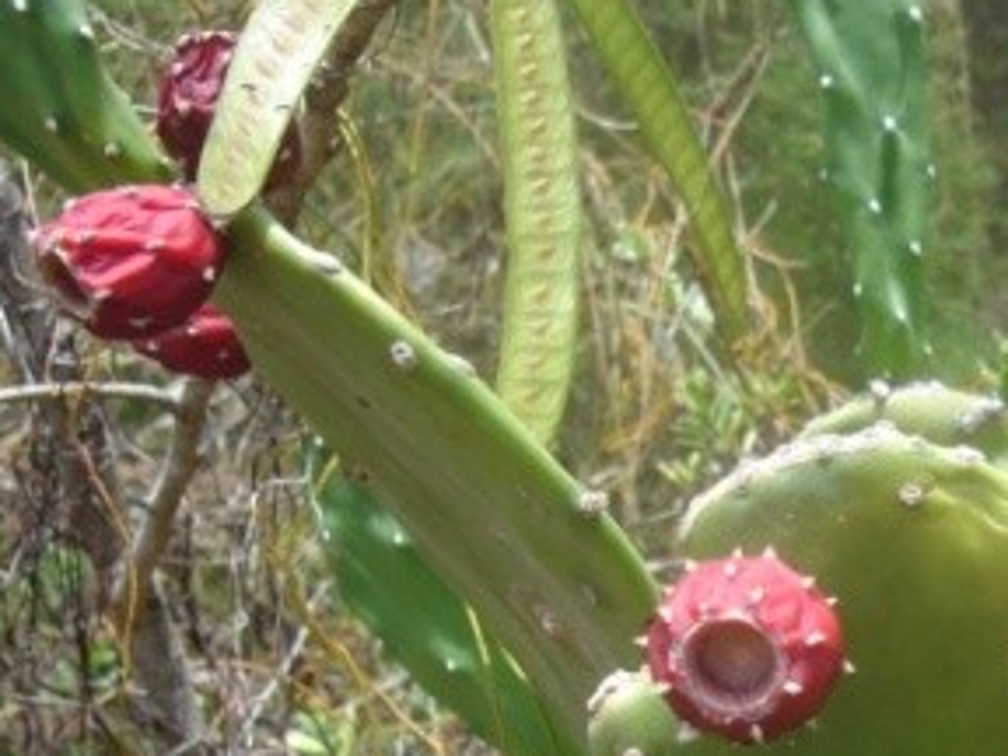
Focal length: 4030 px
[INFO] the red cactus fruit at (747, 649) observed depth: 96.0 centimeters.
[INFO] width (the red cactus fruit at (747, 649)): 4.7 centimeters.
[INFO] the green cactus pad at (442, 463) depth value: 100.4 centimeters.
